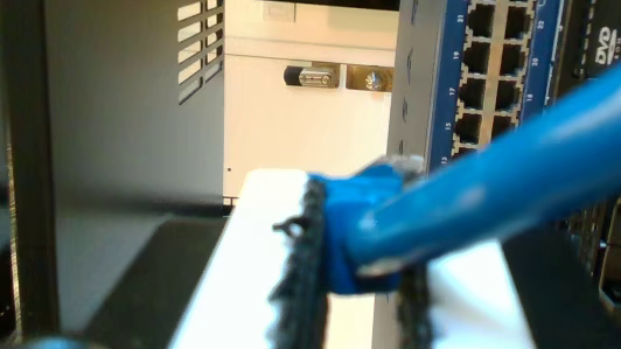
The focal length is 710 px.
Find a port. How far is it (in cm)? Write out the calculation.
Position in the image: (481, 15)
Endpoints: (478, 35), (482, 4)
Apparent span = sqrt((482 - 478)**2 + (35 - 4)**2) = 31 px
Physical span ~ 1.2 cm
Distance = focal length * physical span / apparent span = 710 * 1.2 / 31 = 27.5 cm
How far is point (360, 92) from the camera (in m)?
3.978
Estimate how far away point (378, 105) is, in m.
3.967
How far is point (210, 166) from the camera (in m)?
0.656
